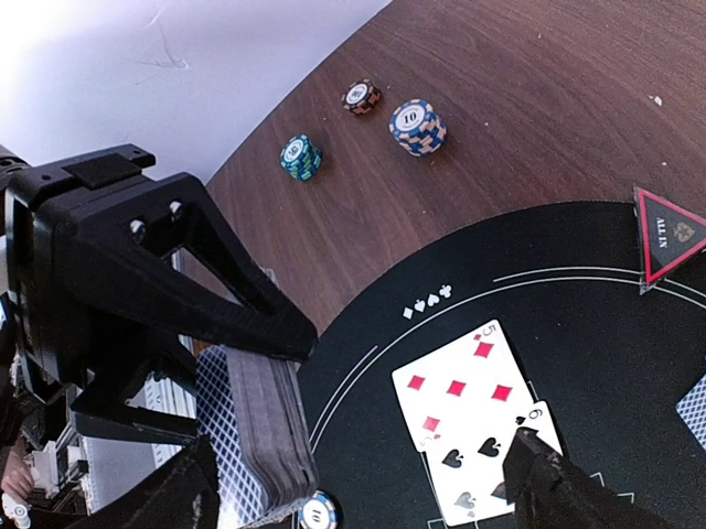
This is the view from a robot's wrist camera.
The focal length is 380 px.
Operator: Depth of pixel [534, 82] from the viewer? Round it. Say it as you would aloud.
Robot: Twenty-six centimetres.
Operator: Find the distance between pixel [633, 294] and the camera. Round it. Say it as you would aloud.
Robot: Eighteen centimetres.
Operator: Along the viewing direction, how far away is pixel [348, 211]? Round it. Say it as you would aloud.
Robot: Thirty-four centimetres.
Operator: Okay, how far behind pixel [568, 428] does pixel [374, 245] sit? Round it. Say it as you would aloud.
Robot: Thirteen centimetres.
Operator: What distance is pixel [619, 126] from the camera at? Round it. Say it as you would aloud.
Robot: Twenty-one centimetres.
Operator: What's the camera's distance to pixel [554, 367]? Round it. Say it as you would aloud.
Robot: Twenty centimetres.
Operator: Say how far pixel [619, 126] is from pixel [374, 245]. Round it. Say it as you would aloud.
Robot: Twenty-two centimetres.
